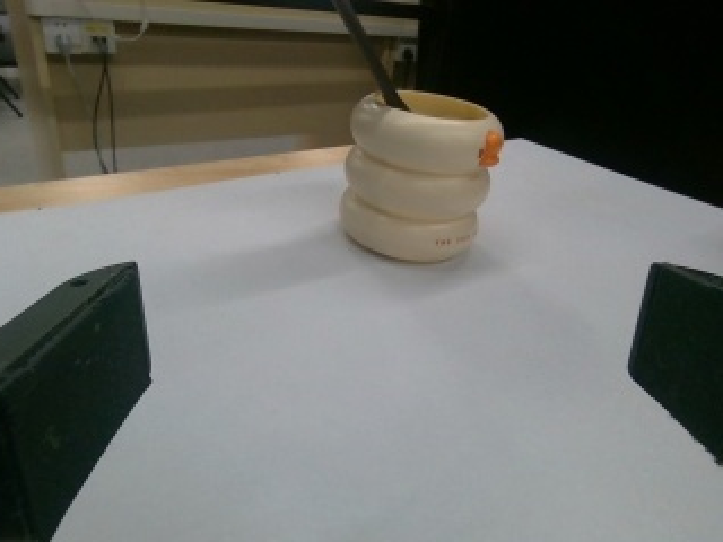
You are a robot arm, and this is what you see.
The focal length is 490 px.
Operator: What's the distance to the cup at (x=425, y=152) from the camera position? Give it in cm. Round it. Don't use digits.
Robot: thirty centimetres
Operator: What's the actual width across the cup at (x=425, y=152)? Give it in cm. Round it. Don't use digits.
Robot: ten centimetres
